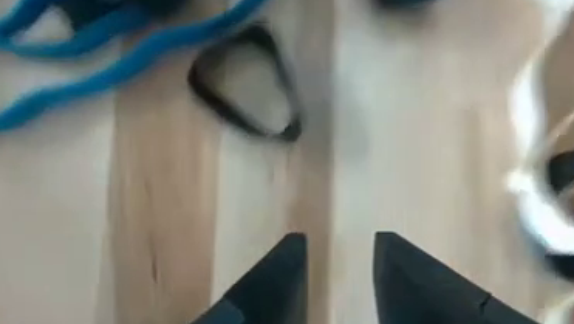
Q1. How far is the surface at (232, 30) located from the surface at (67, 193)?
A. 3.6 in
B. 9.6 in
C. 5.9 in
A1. A.

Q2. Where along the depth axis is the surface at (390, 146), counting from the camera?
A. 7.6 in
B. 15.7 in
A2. A.

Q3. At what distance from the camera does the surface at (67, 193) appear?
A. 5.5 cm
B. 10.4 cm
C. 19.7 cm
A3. C.

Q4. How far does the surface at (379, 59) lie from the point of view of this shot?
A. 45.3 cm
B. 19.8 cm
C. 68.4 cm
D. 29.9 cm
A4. B.

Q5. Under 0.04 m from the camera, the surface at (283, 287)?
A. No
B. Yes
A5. A.

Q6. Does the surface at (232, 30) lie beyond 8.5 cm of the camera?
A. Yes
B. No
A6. A.

